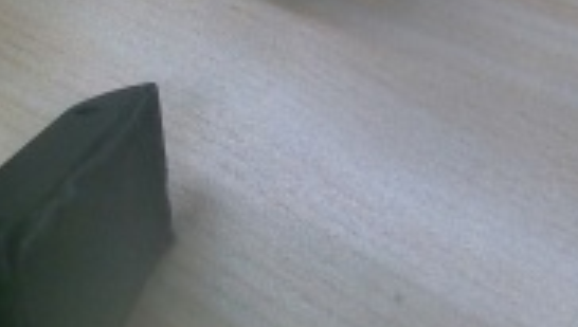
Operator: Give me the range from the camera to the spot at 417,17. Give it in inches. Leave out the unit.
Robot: 4.8
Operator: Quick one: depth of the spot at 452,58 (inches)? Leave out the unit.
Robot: 4.6
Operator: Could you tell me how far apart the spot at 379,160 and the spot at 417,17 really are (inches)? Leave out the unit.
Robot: 1.1
